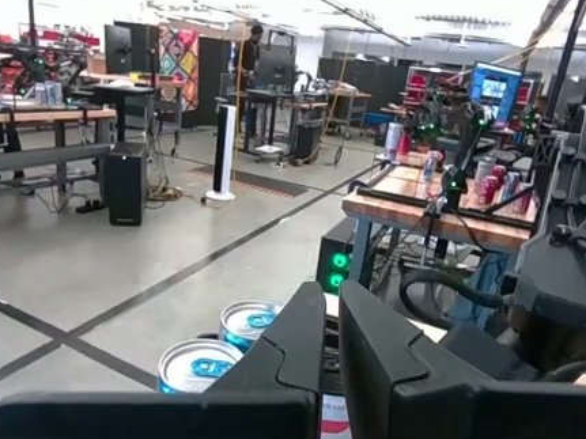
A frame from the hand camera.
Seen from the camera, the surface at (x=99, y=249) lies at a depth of 316.1 cm.
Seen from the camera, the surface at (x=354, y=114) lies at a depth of 642.2 cm.
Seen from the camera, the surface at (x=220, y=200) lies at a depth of 450.3 cm.
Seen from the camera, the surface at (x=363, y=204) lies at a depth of 180.7 cm.
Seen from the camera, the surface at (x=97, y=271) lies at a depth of 284.0 cm.
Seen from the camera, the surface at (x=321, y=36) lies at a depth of 586.1 cm.
